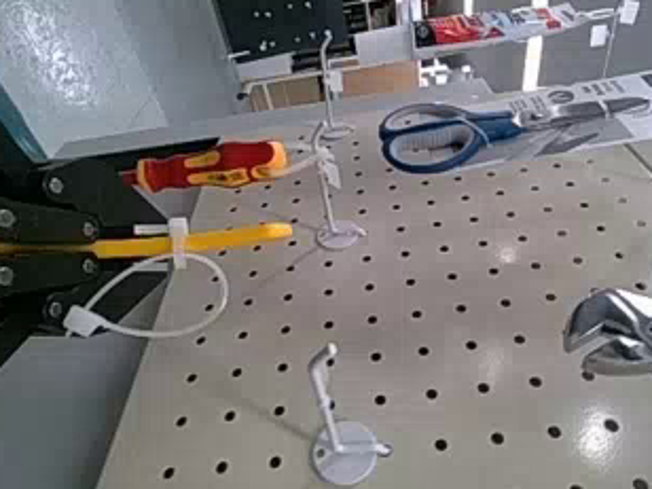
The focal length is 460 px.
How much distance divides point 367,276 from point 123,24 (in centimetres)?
268.3

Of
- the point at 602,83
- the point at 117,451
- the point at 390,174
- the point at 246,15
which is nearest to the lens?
the point at 117,451

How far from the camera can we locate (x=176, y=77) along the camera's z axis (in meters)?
3.14

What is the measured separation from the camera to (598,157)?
15.15 inches

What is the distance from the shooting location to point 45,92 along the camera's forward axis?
176.5 cm

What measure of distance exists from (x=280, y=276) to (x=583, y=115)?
233mm

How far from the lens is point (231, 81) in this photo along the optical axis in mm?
4572

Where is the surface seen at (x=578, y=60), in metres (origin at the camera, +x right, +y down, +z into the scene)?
(1.405, -1.026, 2.454)

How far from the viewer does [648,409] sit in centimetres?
22.3

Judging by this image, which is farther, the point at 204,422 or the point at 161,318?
the point at 161,318

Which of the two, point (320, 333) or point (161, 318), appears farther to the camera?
point (161, 318)

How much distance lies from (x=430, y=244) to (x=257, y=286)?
13.3cm

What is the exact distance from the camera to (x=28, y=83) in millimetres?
1687

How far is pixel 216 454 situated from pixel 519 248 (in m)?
0.24

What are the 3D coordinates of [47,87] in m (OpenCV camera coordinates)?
(-1.046, -0.592, 1.786)

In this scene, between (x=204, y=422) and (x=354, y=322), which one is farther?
(x=354, y=322)

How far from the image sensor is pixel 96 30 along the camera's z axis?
7.198 ft

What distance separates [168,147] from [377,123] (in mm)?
252

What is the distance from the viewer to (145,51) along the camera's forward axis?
269.8 centimetres

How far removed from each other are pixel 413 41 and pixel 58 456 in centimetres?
41.9

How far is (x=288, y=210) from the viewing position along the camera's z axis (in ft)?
1.32

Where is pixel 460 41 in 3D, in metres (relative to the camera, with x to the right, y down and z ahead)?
(0.122, -0.184, 0.407)

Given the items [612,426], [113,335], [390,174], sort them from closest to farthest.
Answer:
[612,426] < [113,335] < [390,174]
